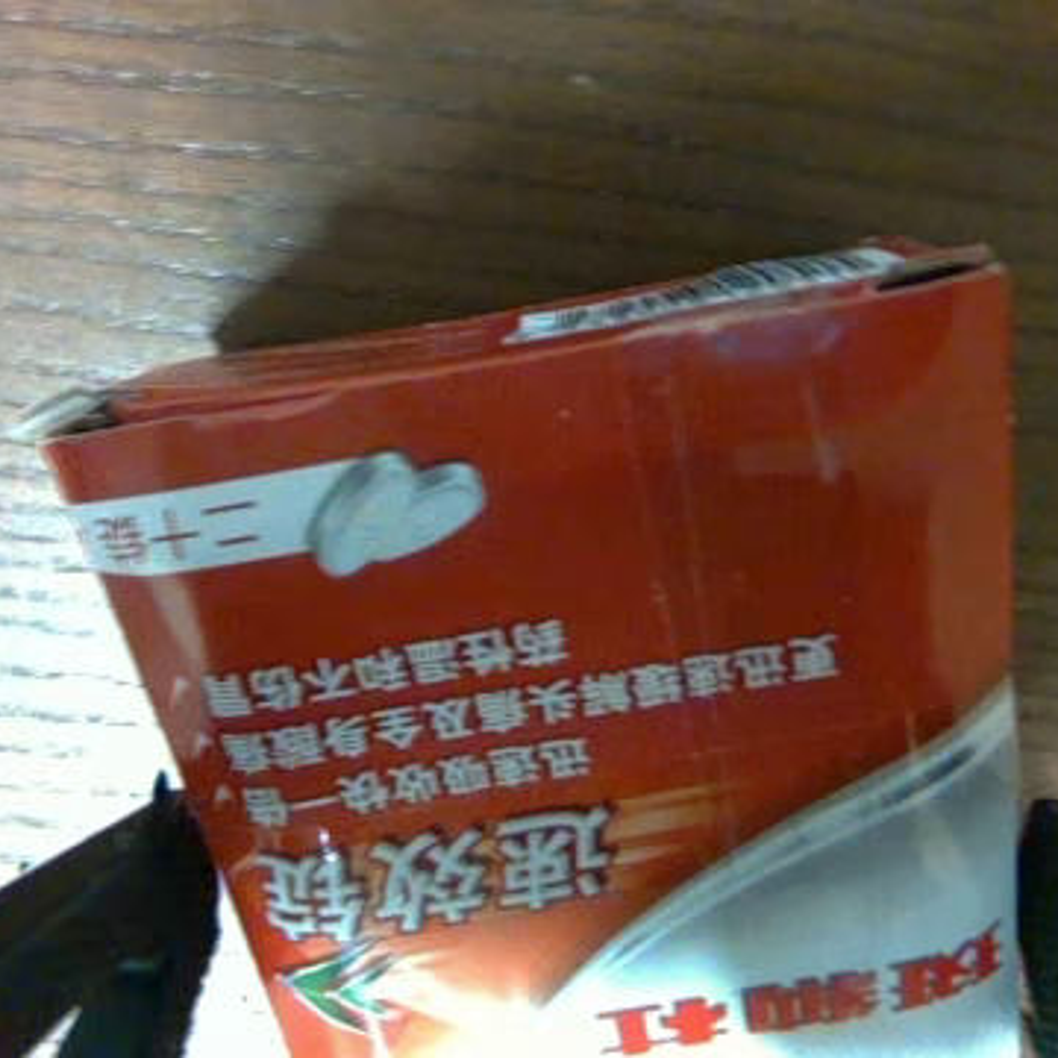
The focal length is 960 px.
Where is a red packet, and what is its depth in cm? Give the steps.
Position in the image: (553, 562)
Endpoints: (136, 656), (1009, 645)
Size in the image = √((1009 - 136)² + (656 - 645)²) = 873 px
True size ≈ 6.6 cm
Distance = focal length · true size / size in the image = 960 · 6.6 / 873 = 7.3 cm
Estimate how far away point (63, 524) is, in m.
0.104
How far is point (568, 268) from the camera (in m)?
0.095
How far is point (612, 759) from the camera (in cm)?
7.3
